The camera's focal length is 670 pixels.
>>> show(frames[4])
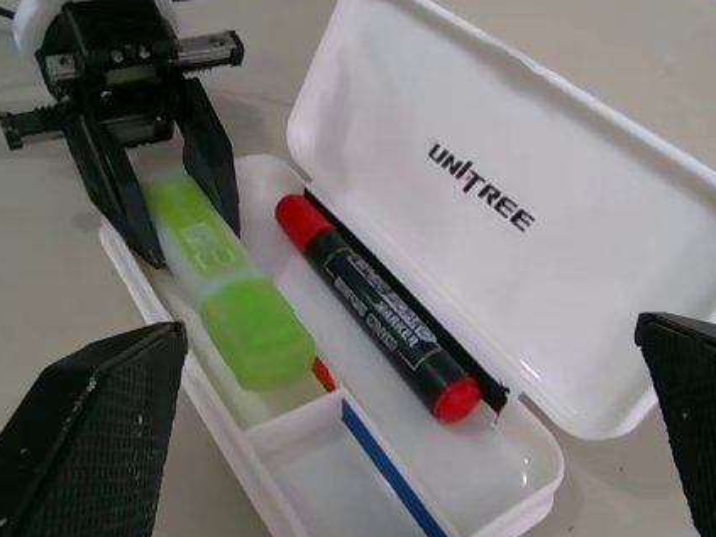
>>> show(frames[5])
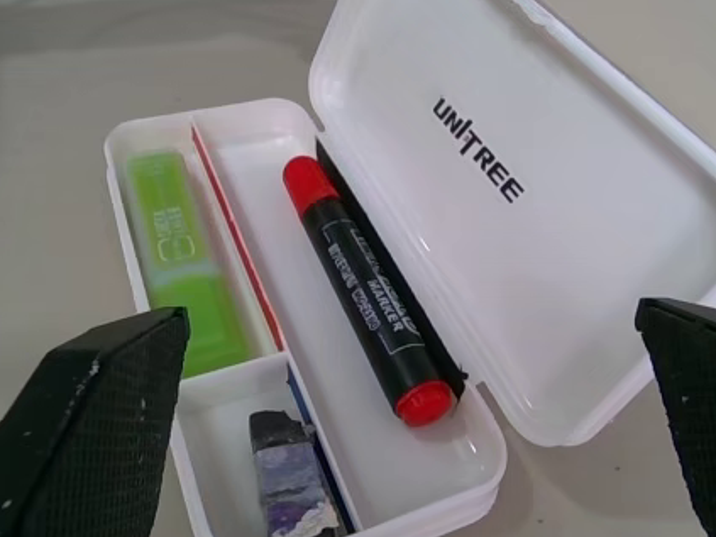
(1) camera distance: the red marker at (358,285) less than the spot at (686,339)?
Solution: No.
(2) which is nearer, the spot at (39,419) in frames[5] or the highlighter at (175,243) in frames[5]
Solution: The spot at (39,419) in frames[5].
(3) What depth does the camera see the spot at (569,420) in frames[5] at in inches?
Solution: 6.6 inches.
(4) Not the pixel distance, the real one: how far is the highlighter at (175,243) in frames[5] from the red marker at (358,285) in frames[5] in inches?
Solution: 2.4 inches.
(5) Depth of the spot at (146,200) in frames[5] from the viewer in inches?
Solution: 9.2 inches.
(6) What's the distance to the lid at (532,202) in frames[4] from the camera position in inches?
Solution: 8.2 inches.
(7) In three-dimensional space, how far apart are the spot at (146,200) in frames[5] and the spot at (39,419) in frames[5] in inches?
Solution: 7.1 inches.
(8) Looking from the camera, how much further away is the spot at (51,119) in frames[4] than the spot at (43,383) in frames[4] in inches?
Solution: 7.0 inches.
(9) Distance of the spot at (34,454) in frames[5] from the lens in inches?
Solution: 2.4 inches.
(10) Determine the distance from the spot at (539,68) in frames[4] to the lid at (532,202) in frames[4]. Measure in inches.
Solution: 1.6 inches.
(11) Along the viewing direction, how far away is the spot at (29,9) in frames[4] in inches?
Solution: 9.7 inches.
